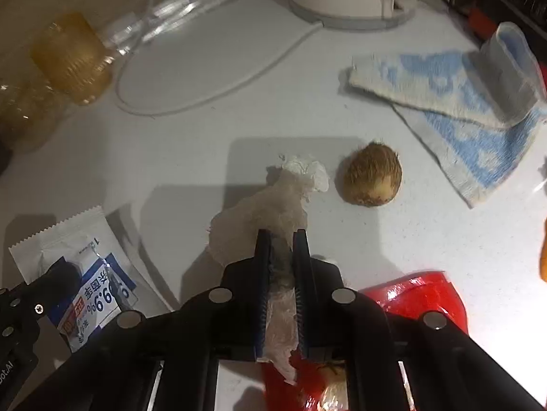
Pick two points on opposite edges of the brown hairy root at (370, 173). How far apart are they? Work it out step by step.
True size ≈ 3.2 cm
Edges: (346, 169), (401, 180)
Size in the image = √((401 − 346)² + (180 − 169)²) = 56 px
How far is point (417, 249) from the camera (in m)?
0.154
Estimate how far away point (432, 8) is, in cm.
27.8
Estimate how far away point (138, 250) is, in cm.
17.9
